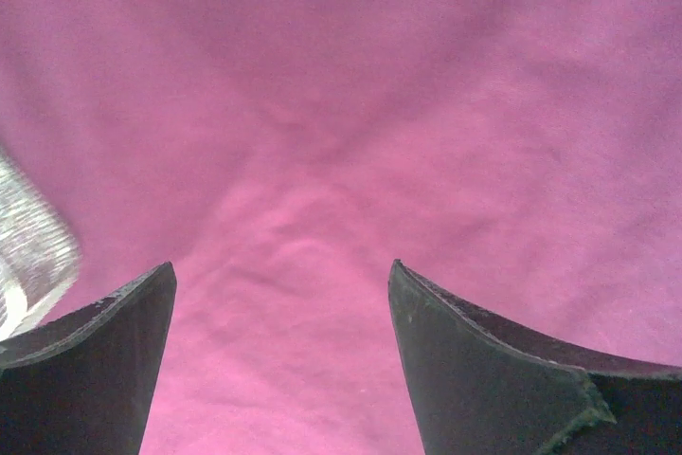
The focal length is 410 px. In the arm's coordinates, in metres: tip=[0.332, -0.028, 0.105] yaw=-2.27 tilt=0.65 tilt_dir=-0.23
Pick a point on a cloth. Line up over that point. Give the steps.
Cloth: pixel (279, 144)
Where the gripper would land: (334, 209)
Error right in the image ≈ -0.032 m
Error up in the image ≈ 0.035 m
Image right, in the arm's axes = (cos(yaw), sin(yaw)) = (cos(-2.27), sin(-2.27)) = (-0.644, -0.765)
Image up, in the arm's axes = (-sin(yaw), cos(yaw)) = (0.765, -0.644)
Move = error right × image right + error up × image up = -0.032 × (-0.644, -0.765) + 0.035 × (0.765, -0.644) = (0.047, 0.002) m
Target = tip + move = (0.332, -0.028) + (0.047, 0.002) = (0.379, -0.026) m
Distance to move = √(0.047² + 0.002²) = 0.047 m
Lined up to begin with (within 0.02 m)? 0.047 ≥ 0.02, so no
